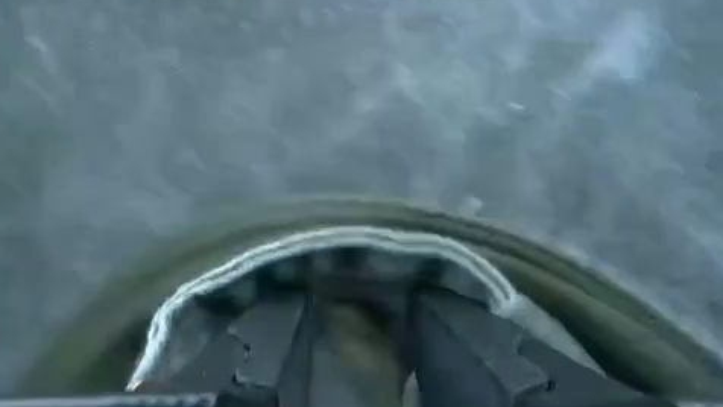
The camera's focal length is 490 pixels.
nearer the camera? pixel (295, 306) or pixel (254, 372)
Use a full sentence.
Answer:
Of pixel (295, 306) and pixel (254, 372), the shallower in depth is pixel (254, 372).
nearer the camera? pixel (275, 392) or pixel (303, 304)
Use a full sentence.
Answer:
Of pixel (275, 392) and pixel (303, 304), the shallower in depth is pixel (275, 392).
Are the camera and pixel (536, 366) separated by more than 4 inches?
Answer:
No.
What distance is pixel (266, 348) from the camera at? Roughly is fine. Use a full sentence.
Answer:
Pixel (266, 348) has a depth from the camera of 3 inches.
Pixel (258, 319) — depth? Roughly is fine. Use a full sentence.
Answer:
The z-distance from the camera to pixel (258, 319) is 3 inches.
